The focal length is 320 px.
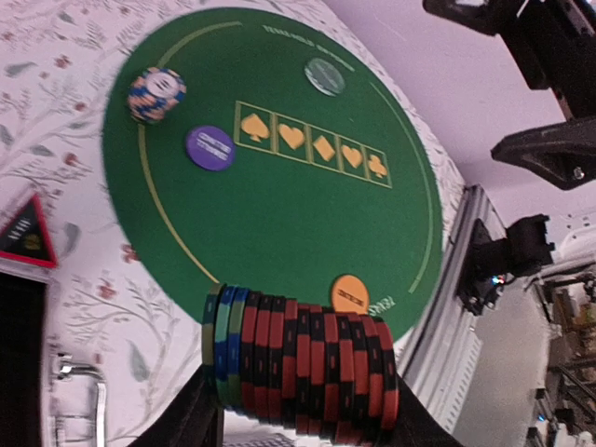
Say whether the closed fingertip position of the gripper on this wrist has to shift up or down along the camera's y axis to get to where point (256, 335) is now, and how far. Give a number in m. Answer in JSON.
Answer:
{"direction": "up", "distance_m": 0.024}

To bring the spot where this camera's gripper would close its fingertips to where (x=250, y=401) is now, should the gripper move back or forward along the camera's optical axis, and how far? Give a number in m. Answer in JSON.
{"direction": "back", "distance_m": 0.024}

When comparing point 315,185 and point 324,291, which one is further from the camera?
point 315,185

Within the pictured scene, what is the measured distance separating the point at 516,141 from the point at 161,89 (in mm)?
248

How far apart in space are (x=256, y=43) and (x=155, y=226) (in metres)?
0.275

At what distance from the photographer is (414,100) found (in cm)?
59.3

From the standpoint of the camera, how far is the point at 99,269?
0.658 ft

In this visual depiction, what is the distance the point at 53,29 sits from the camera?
0.723 feet

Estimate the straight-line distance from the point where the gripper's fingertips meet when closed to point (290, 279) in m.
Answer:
0.193

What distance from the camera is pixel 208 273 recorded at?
24.6 cm

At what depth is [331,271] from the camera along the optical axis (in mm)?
315

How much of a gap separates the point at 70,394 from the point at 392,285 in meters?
0.341

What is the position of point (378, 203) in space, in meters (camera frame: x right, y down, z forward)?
(0.105, -0.020, 0.392)

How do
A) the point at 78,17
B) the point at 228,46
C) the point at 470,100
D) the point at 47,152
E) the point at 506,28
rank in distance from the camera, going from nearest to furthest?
the point at 506,28 → the point at 47,152 → the point at 78,17 → the point at 228,46 → the point at 470,100

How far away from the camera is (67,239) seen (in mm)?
193

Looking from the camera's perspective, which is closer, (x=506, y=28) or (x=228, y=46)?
(x=506, y=28)

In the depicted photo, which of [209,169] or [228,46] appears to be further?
[228,46]

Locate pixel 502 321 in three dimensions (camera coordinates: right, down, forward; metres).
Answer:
(0.409, 0.203, 0.514)

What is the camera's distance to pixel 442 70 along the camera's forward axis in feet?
1.734

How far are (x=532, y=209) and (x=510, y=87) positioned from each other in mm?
307

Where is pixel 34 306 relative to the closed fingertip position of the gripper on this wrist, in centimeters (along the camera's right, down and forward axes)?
(-15.8, 0.1, 4.9)

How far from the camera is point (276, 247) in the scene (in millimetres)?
289

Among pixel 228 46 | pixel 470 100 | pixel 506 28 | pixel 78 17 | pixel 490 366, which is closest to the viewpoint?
pixel 506 28

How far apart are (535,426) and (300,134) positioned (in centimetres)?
87.5

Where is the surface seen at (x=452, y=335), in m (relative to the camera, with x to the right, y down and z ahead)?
(0.228, 0.169, 0.402)

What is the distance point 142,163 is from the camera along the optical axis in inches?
9.54

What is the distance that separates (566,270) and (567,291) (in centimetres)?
54.8
